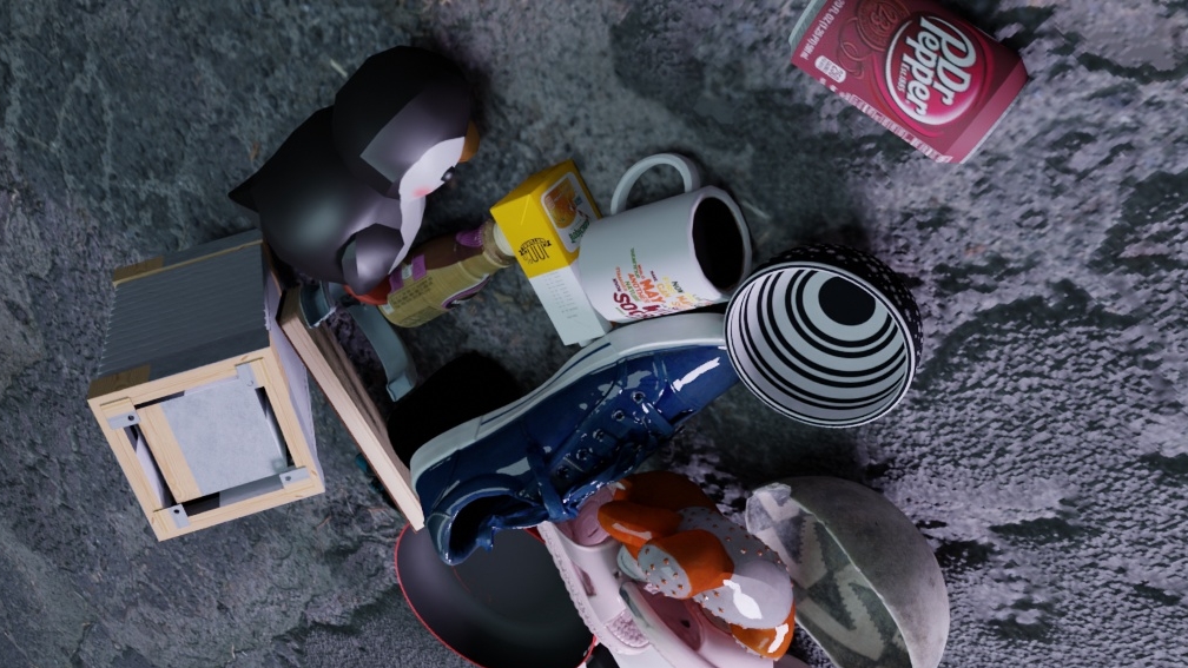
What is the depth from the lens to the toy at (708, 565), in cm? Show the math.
Opposite edges: (602, 504), (792, 637)
Physical size across the line of sight ≈ 17.7 cm
Size in the image = sqrt((792 - 602)^2 + (637 - 504)^2) = 232 px
Focal length ≈ 1080 px
Distance from the camera = focal length * physical size / size in the image = 1080 * 17.7 / 232 = 82.4 cm
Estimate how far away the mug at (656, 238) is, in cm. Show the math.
Opposite edges: (578, 250), (752, 250)
Physical size across the line of sight ≈ 11.8 cm
Size in the image = 752 - 578 = 174 px
Distance from the camera = focal length * physical size / size in the image = 1080 * 11.8 / 174 = 73.2 cm
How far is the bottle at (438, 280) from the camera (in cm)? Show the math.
Opposite edges: (380, 311), (503, 234)
Physical size across the line of sight ≈ 11.4 cm
Size in the image = sqrt((503 - 380)^2 + (311 - 234)^2) = 145 px
Distance from the camera = focal length * physical size / size in the image = 1080 * 11.4 / 145 = 84.9 cm
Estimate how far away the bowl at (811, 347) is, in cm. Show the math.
Opposite edges: (724, 336), (921, 336)
Physical size across the line of sight ≈ 12.6 cm
Size in the image = 921 - 724 = 197 px
Distance from the camera = focal length * physical size / size in the image = 1080 * 12.6 / 197 = 69.1 cm
